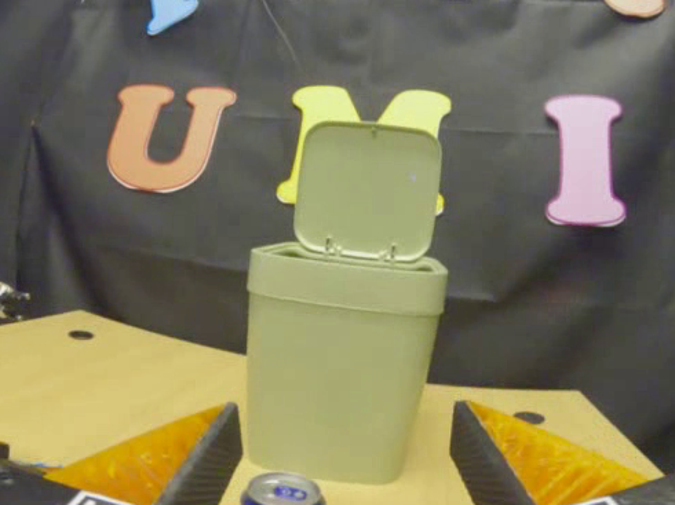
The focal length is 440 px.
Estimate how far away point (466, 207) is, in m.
0.84
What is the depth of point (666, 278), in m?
0.70
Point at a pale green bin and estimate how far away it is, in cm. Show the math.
Position in the image: (346, 288)
Opposite edges: (248, 290), (441, 311)
Size in pixels = √((441 − 248)² + (311 − 290)²) = 194 px
Physical size ≈ 18.8 cm
Distance from the camera = focal length × physical size / size in pixels = 440 × 18.8 / 194 = 42.6 cm
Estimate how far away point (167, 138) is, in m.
0.95
